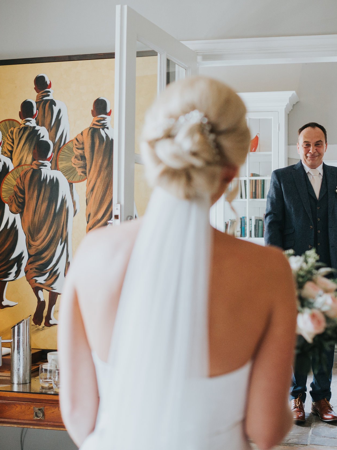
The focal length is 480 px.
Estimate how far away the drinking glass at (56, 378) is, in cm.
234.0
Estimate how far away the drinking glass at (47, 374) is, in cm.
235.2
